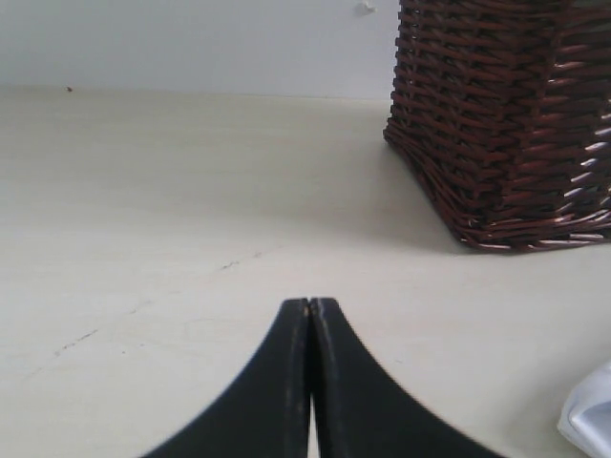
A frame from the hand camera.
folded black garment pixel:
Folded black garment not found.
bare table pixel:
(x=144, y=211)
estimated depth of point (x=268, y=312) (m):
0.340
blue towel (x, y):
Blue towel not found.
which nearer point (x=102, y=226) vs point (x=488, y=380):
point (x=488, y=380)
